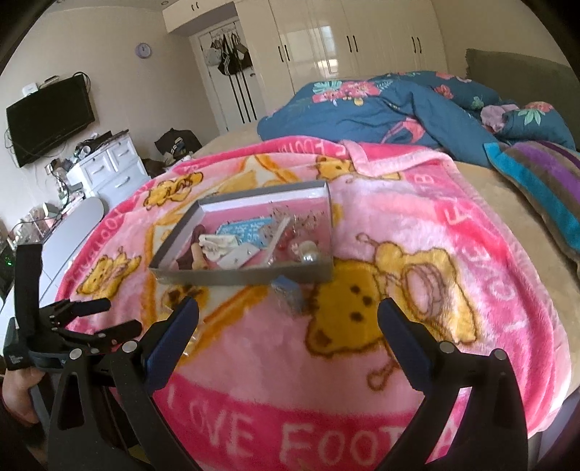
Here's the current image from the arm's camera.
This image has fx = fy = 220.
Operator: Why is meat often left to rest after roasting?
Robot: Resting helps the meat keep more of its juices when it is sliced.
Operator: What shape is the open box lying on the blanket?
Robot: Rectangular
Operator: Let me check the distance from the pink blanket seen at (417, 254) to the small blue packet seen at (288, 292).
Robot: 188mm.
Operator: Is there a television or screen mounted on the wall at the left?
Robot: Yes, there is
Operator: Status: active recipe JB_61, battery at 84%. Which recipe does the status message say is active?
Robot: JB_61
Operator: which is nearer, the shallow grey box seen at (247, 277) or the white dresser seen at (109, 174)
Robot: The shallow grey box.
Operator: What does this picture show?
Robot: A bedroom seen from a gripper's camera, with an open box of assorted items on a pink teddy-bear blanket spread over a bed.
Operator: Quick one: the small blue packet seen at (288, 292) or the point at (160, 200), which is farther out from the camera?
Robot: The point at (160, 200).
